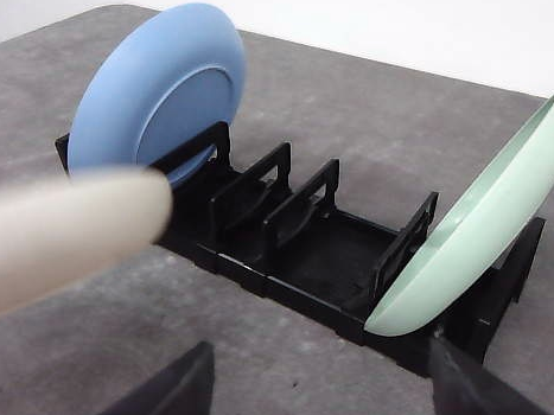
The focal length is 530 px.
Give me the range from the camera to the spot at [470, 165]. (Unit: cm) I'd say 57.0 centimetres.
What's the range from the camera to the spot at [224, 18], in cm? Maybe 45.5 centimetres.
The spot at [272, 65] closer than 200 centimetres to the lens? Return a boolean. True
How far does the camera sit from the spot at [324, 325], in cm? About 41.0 centimetres from the camera.
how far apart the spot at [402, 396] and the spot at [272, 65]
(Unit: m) Approximately 0.561 metres.
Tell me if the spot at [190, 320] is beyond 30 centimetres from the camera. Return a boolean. True
